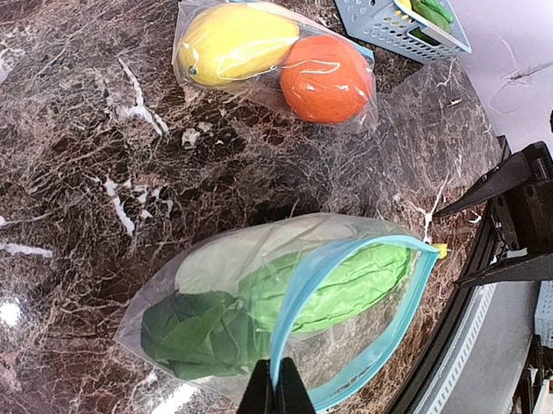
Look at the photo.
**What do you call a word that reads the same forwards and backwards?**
A palindrome

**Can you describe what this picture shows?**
Robot grippers are near two clear bags holding colorful produce-like items on a dark marbled surface, with a light blue basket at the top.

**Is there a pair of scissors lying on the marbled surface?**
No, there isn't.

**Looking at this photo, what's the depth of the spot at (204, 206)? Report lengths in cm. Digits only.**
21.1

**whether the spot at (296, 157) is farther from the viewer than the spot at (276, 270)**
yes

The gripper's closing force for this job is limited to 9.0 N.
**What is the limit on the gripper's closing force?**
9.0 N

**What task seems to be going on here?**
Handling or packing a clear storage bag

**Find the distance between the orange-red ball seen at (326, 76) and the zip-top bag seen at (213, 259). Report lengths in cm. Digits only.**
14.9

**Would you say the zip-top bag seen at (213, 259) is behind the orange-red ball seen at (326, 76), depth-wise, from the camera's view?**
no

